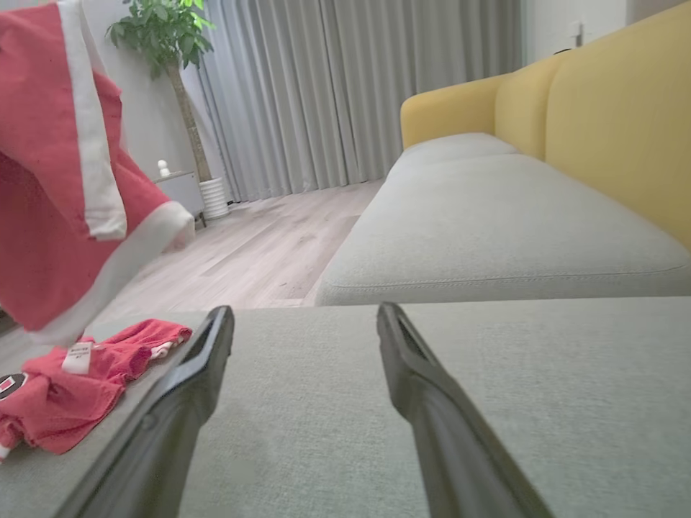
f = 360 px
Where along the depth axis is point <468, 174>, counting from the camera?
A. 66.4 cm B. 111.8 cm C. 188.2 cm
B
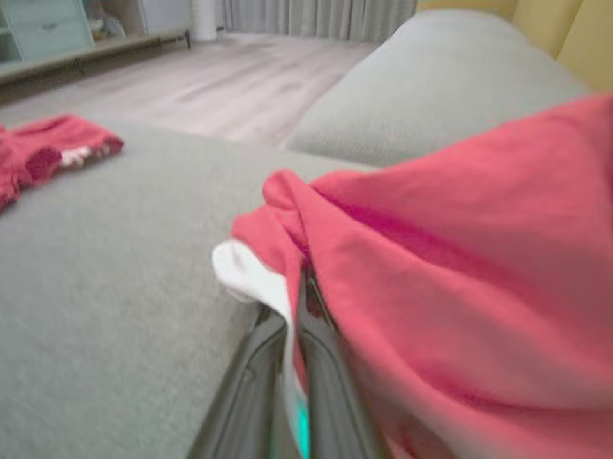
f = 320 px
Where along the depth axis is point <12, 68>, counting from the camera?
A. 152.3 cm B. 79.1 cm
A
